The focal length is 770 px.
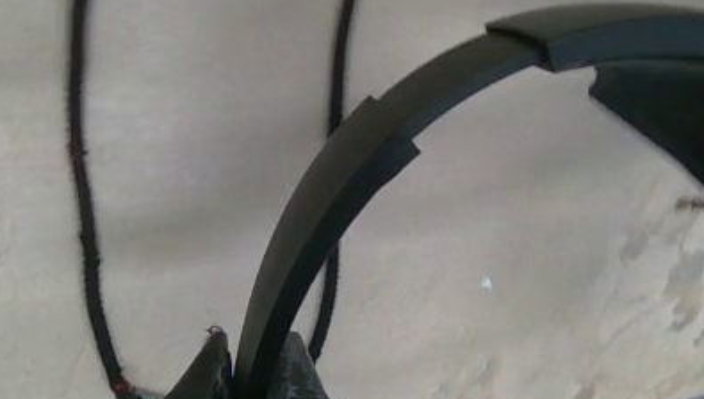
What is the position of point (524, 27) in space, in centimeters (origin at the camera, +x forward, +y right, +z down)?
(10.8, 2.4, -2.4)

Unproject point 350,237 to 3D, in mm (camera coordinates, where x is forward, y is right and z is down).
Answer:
(270, -1, 14)

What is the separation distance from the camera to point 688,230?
362 mm

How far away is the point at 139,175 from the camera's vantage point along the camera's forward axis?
0.733ft

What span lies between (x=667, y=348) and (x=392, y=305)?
180mm

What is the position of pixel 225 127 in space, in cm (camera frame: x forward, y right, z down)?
(23.0, -3.9, -2.2)

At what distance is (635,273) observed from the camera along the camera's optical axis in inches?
14.06

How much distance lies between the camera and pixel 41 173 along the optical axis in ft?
0.687

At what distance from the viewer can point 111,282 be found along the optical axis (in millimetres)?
233

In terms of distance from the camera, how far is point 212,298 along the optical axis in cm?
25.4

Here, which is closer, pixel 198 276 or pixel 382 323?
pixel 198 276

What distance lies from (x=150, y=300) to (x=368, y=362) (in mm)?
97

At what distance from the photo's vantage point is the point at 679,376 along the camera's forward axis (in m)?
0.413

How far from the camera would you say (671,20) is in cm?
10.3

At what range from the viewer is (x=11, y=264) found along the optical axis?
0.707 ft

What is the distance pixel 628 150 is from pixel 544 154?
0.045 m

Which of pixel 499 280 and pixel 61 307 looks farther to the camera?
pixel 499 280

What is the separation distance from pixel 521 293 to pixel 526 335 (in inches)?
1.00

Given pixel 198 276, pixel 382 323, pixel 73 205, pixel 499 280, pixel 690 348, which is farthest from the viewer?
pixel 690 348

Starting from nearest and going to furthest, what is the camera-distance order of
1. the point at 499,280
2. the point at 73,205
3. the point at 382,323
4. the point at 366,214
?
the point at 73,205
the point at 366,214
the point at 382,323
the point at 499,280

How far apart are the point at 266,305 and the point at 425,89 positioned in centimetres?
3.8

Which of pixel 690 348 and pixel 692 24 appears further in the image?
pixel 690 348

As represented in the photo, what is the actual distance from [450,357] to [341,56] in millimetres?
145
